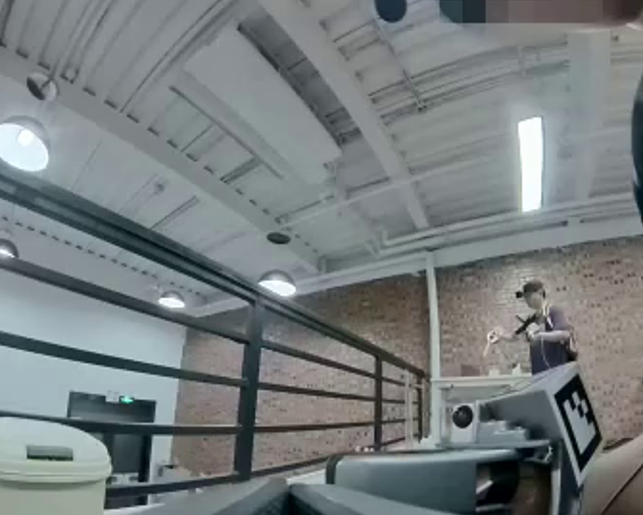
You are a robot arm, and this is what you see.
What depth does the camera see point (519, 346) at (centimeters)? 333.9 cm
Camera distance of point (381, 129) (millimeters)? 2903 mm
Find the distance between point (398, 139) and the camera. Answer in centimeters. 330.6 cm
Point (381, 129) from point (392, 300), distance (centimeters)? 258.5 cm
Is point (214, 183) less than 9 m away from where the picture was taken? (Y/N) Y
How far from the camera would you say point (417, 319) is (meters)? 4.204 m
